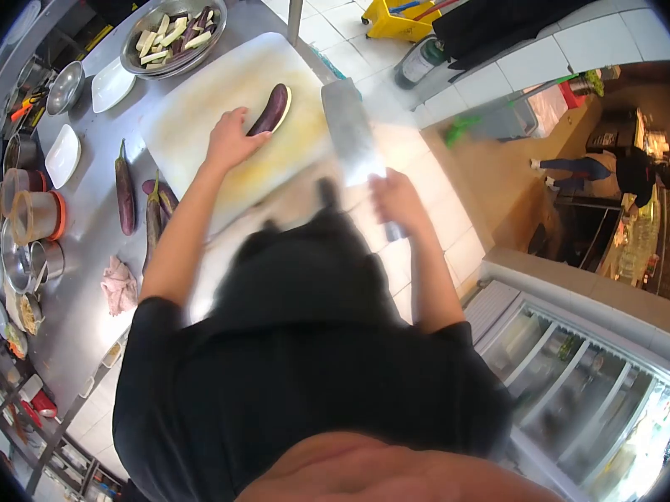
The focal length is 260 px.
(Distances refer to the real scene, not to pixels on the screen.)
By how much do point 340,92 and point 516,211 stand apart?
2.146 metres

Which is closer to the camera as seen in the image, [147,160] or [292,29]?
[292,29]

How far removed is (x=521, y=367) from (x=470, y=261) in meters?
0.861

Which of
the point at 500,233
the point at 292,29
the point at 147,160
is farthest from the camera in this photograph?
the point at 500,233

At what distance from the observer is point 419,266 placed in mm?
384

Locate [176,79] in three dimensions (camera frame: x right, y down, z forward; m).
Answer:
(-0.362, -0.390, 0.401)

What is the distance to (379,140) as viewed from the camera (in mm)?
1348

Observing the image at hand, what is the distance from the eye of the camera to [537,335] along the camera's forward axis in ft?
3.897

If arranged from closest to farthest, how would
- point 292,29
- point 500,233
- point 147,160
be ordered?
point 292,29
point 147,160
point 500,233

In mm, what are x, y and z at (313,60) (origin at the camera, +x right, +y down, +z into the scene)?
(-49, -434, 465)

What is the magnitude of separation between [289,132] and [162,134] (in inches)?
11.61

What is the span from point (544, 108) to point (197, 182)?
2.154 metres

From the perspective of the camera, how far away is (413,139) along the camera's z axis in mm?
1426

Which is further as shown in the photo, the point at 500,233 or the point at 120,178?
the point at 500,233

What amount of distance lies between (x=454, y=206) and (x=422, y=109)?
668 millimetres

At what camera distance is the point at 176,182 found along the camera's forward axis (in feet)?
1.501

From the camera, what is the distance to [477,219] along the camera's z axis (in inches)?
66.25

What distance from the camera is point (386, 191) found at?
15.54 inches

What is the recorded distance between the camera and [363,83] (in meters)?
1.219

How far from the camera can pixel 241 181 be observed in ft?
1.561

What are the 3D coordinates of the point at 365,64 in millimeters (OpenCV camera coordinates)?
(191, -1177, 1298)

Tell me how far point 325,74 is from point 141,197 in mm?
508
